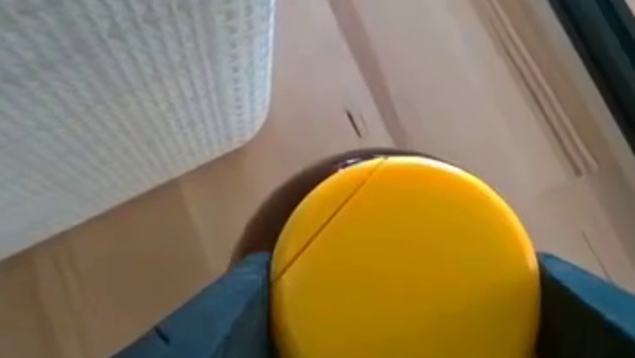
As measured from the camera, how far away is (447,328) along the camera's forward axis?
91mm

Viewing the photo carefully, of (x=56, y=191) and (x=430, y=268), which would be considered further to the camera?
(x=56, y=191)

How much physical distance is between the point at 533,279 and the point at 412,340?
23 mm

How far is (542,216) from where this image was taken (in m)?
0.235

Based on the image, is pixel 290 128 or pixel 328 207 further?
pixel 290 128

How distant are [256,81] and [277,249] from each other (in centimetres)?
9.8

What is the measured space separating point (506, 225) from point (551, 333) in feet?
0.061

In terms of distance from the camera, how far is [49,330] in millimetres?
222

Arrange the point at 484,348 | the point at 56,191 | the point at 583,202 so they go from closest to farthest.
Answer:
the point at 484,348
the point at 56,191
the point at 583,202

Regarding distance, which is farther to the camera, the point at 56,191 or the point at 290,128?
the point at 290,128

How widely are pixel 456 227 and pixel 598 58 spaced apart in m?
0.197

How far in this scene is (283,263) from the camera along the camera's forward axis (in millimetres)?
94

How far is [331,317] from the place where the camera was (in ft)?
0.299

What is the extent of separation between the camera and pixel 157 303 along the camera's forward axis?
225 mm

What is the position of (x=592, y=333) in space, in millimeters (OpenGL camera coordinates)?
(38, -21, -78)

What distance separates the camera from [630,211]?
0.775 feet

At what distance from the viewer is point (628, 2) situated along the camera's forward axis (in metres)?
0.245

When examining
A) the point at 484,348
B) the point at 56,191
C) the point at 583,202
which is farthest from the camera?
the point at 583,202

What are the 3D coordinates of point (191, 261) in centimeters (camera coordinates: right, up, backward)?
(-4.8, -3.2, -22.9)

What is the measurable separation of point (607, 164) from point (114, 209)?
204 mm

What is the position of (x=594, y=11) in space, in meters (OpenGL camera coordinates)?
(0.122, 0.074, -0.248)

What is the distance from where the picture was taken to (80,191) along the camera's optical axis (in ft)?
0.642

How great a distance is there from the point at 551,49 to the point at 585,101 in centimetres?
2.8
